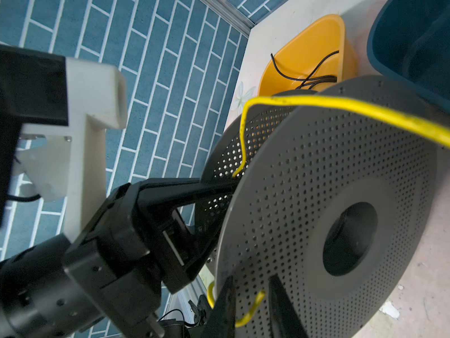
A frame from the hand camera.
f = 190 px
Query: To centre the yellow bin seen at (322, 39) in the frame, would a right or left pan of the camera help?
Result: right
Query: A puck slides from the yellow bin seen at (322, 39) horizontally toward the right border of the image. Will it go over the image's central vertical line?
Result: no
